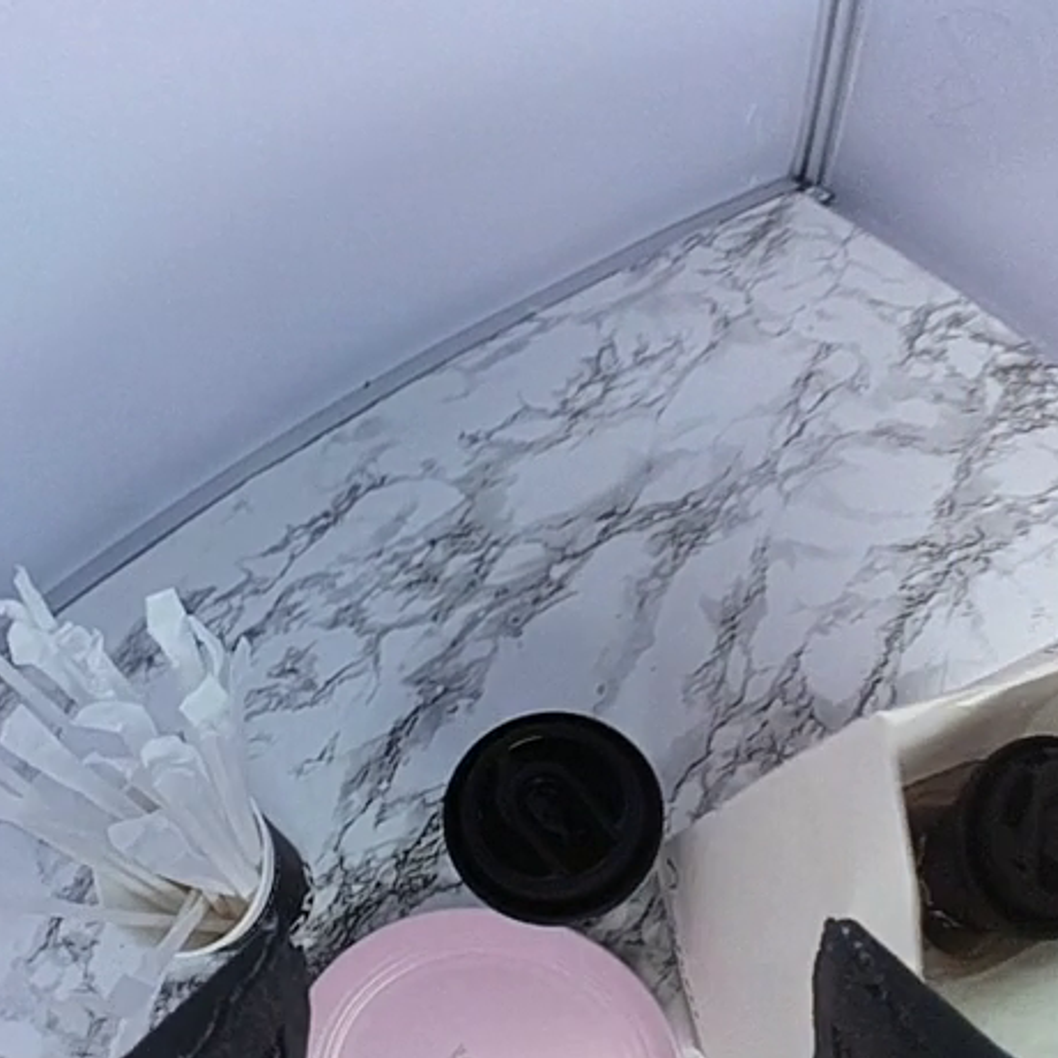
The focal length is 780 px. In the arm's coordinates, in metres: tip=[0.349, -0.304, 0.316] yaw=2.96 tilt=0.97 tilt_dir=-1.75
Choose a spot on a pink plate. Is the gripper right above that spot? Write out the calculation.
Pink plate: at (463, 1006)
Spot straight below the gripper: (567, 985)
Offset right in the image ≈ -0.054 m
Offset up in the image ≈ -0.012 m
Image right, in the arm's axes = (cos(yaw), sin(yaw)) = (cos(2.96), sin(2.96)) = (-0.984, 0.181)
Image up, in the arm's axes = (-sin(yaw), cos(yaw)) = (-0.181, -0.984)
Move = offset right × image right + offset up × image up = -0.054 × (-0.984, 0.181) + (-0.012) × (-0.181, -0.984) = (0.055, 0.002) m
Target = tip + move = (0.349, -0.304) + (0.055, 0.002) = (0.404, -0.302) m
Length of the move = √(0.055² + 0.002²) = 0.055 m
Lined up (within 0.02 m)? 0.055 ≥ 0.02, so no
